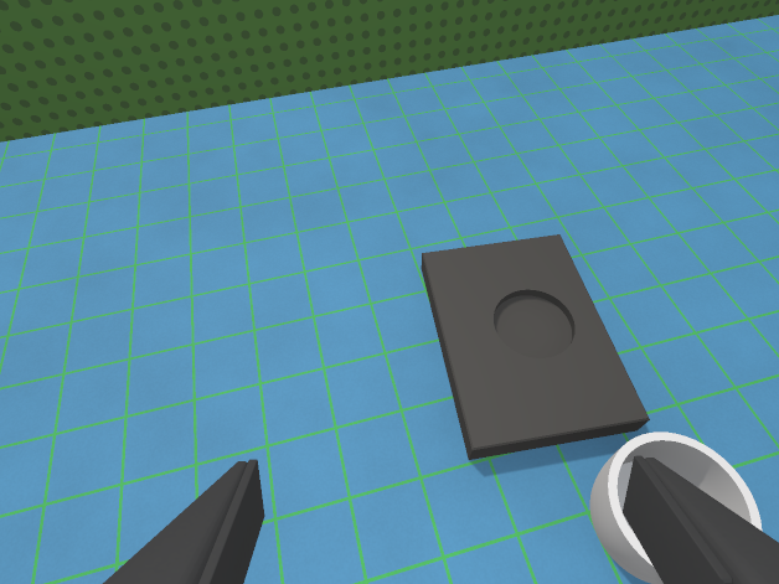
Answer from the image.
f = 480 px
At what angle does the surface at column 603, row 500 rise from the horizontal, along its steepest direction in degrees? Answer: 90 degrees.
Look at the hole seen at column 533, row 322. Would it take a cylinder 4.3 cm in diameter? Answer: No.
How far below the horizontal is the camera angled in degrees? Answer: 55 degrees.
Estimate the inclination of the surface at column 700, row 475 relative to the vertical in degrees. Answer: 4 degrees.
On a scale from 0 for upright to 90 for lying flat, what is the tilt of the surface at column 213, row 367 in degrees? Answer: 90 degrees.
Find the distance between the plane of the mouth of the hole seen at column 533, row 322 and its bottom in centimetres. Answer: 0.4 cm.
